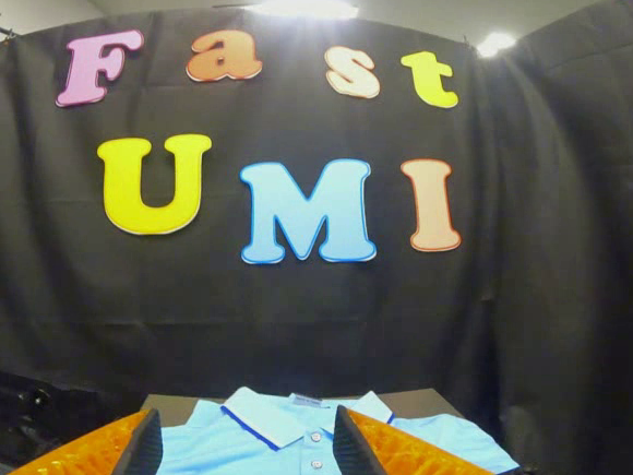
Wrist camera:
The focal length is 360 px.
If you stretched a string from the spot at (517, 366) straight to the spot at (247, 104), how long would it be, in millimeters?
approximately 1107 mm
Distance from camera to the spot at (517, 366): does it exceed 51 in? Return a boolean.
false
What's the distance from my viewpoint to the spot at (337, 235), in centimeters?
approximately 95 cm
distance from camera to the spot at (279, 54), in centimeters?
approximately 98 cm
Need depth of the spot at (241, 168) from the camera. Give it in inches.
approximately 37 in
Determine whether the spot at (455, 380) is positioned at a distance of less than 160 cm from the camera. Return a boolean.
true
